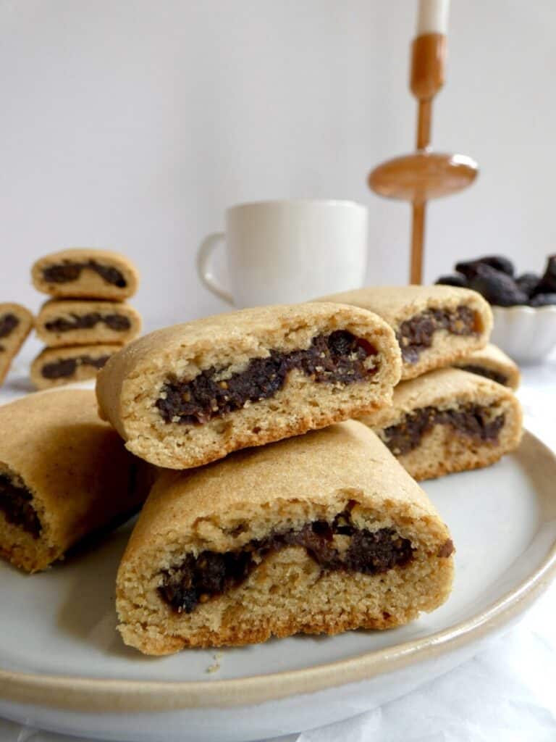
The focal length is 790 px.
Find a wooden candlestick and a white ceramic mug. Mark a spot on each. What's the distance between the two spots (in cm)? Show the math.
Wooden candlestick: at (424, 162), depth ≈ 54.5 cm
White ceramic mug: at (287, 251), depth ≈ 50.0 cm
Offset in the image plane ≈ 11.6 cm
Depth offset = 54.5 - 50.0 = 4.5 cm
Distance = √(offset in the image plane² + depth offset²) = √(11.6² + 4.5²) = 12.4 cm
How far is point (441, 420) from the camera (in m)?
0.299
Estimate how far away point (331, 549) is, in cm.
20.9
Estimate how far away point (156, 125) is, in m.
0.633
